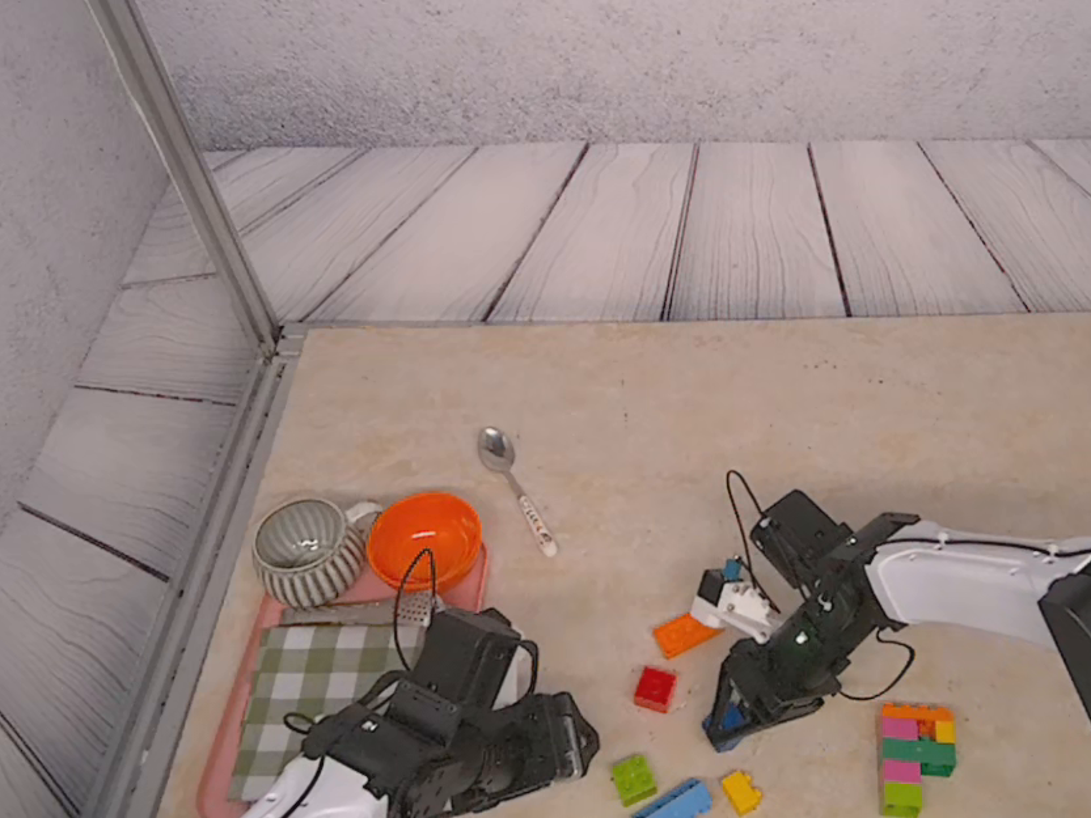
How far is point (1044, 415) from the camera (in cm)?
115.0
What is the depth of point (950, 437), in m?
1.129
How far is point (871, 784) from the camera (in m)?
0.869
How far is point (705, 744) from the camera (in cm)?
89.4
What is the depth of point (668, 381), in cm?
118.5
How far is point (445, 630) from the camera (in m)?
0.676
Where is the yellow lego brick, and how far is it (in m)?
(739, 792), 0.858 m
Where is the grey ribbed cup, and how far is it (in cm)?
(309, 552), 101.8 cm
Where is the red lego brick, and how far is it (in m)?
(655, 687), 0.913 m
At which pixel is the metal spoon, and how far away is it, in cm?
(494, 443), 109.9 cm
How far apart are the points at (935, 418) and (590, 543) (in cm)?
42.6
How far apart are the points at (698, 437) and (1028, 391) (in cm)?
40.2
